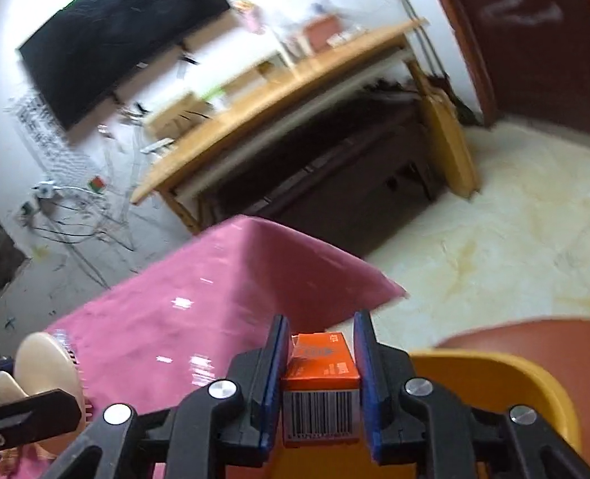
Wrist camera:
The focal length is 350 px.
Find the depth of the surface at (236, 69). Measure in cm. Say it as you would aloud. One hundred forty-eight centimetres
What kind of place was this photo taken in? It looks like an indoor room with a pale, shiny floor and a wall-mounted screen.
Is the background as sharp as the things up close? No, it's somewhat blurry
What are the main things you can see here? Gripper, orange box with barcode, pink-covered surface, yellow rounded object, wooden table, dark wall screen, cables
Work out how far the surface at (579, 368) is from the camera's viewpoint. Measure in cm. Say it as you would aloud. Thirty-one centimetres
